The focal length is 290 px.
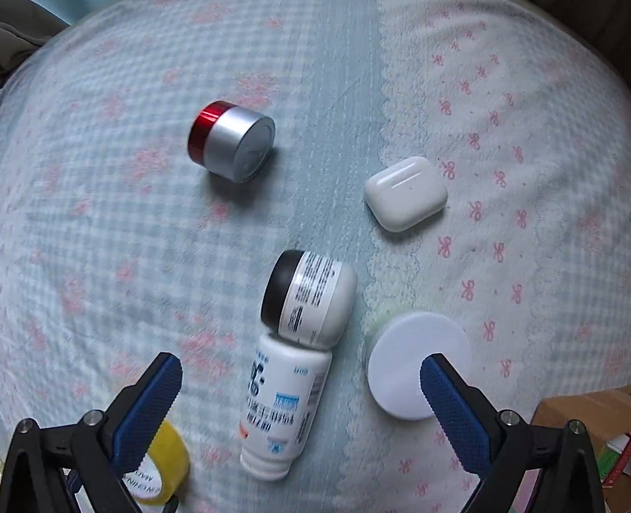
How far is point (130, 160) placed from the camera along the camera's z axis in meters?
0.213

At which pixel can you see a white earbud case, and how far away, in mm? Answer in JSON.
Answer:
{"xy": [407, 197], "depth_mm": 181}

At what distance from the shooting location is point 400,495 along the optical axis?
17.5 centimetres

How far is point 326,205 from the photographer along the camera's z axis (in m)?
0.200

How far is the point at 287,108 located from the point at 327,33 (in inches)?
4.04

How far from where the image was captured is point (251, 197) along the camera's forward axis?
8.02 inches

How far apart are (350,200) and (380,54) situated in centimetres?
15.1

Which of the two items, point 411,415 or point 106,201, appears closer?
point 411,415

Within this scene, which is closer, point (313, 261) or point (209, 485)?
point (313, 261)

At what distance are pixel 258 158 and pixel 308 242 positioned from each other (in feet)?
0.234

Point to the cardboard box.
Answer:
(599,404)

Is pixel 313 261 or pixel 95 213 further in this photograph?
pixel 95 213

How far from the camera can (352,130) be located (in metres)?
0.203

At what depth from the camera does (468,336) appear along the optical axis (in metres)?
0.186

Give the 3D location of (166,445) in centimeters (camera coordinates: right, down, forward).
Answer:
(-12.2, 15.5, 17.0)

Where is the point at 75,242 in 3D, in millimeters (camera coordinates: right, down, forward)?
(-242, -19, 211)

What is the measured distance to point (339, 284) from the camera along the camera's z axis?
0.154 meters

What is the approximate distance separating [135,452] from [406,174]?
20.6cm

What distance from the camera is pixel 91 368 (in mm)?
200
